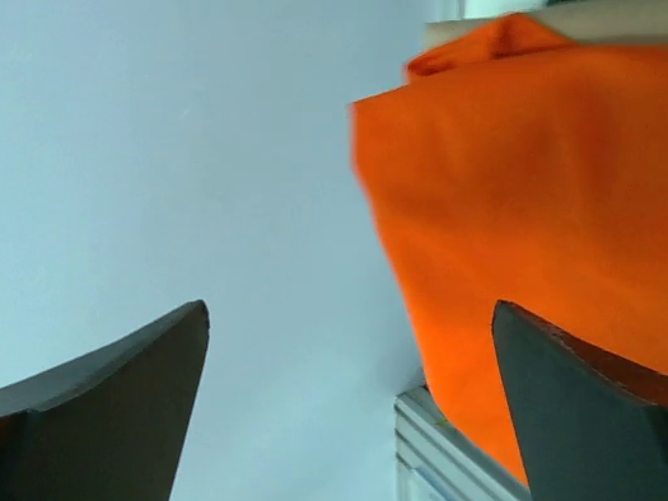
Question: Tell me if the spot at pixel (211, 57) is beyond 5 inches from the camera.
Answer: Yes.

Question: How far do you reckon the spot at pixel (551, 332) is from the spot at pixel (285, 467) (inches)? Leave out the unit.
Answer: 14.9

Question: How far does the spot at pixel (285, 467) lie from the point of view of this shot (inches)? Leave out the unit.
Answer: 17.2

Question: Is the spot at pixel (148, 261) further away from the camera than the spot at pixel (551, 332)?
Answer: Yes.

Question: camera to the spot at pixel (183, 483) distance pls
Measure in inches. Leave out the unit.
Answer: 15.3

Question: Hey, which is nearer the camera, the spot at pixel (79, 18) or the spot at pixel (206, 290)?
Answer: spot at pixel (79, 18)

Question: What distance is there between the spot at pixel (206, 290) and the spot at pixel (148, 261) (inches)? Leave out the unit.
Answer: 1.8

